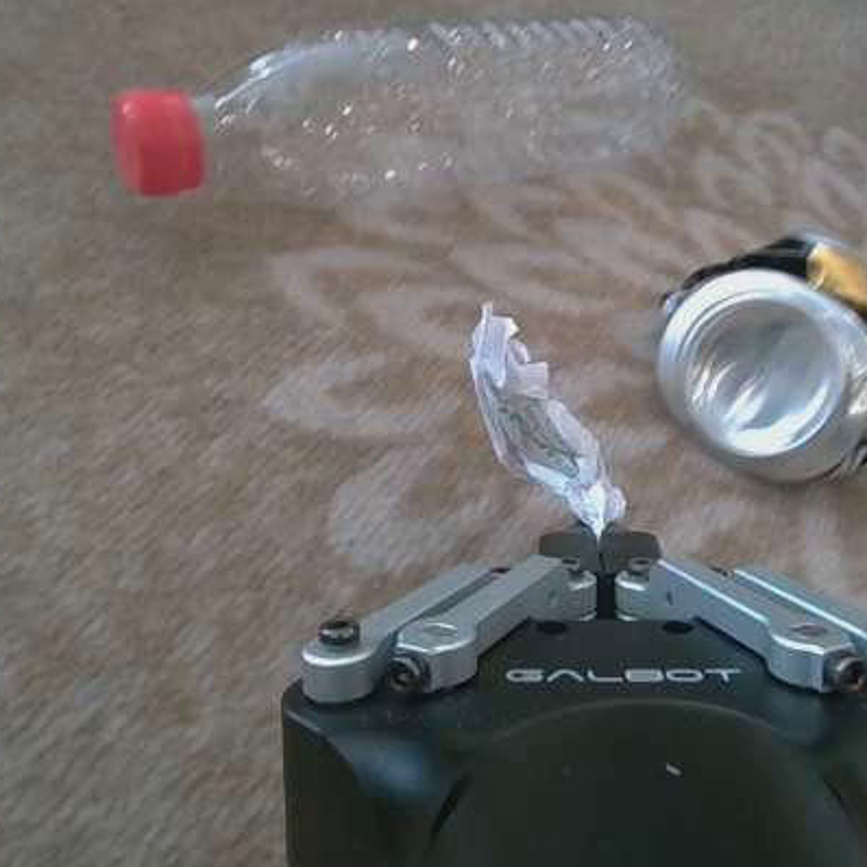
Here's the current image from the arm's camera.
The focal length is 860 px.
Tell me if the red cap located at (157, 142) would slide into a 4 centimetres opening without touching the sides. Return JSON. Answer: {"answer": true}
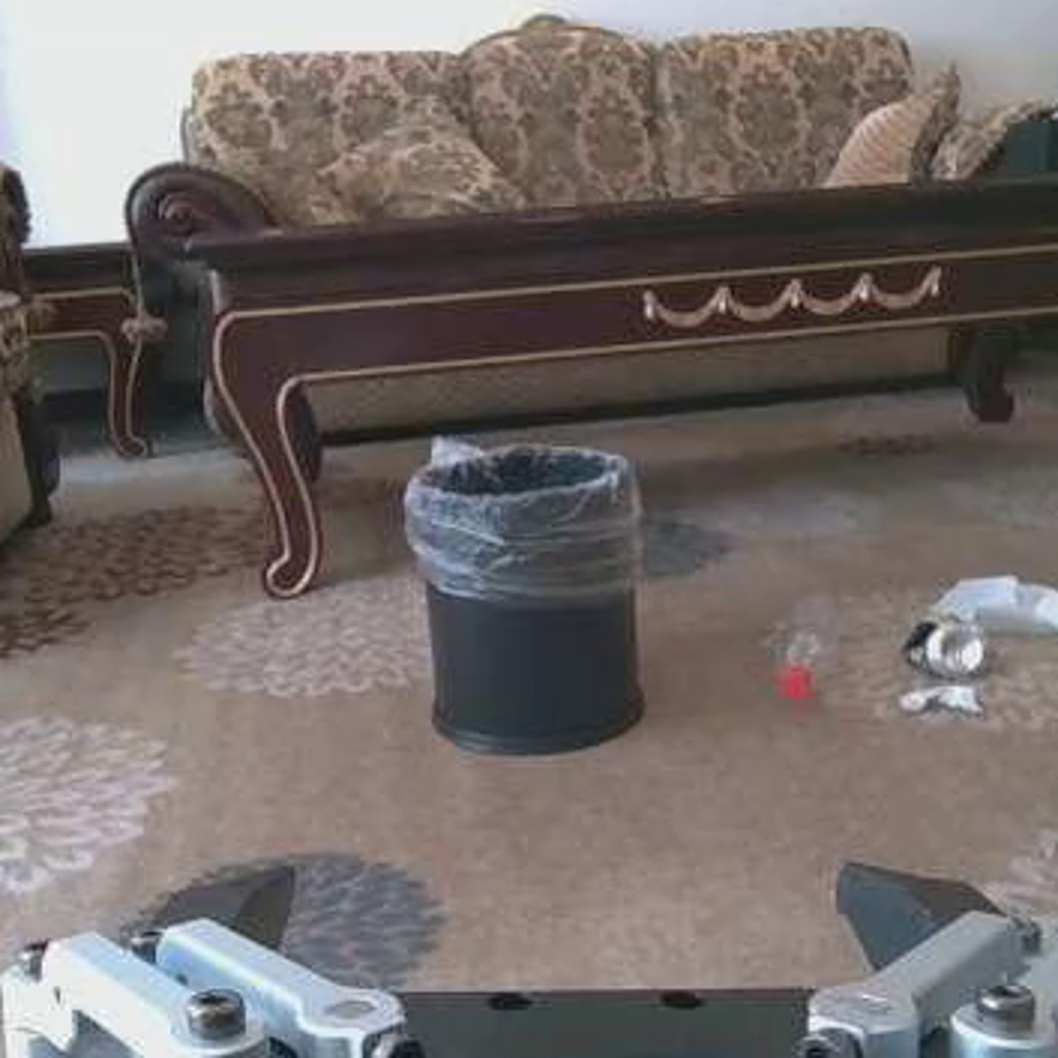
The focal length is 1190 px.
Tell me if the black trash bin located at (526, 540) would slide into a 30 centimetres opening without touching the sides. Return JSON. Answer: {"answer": true}
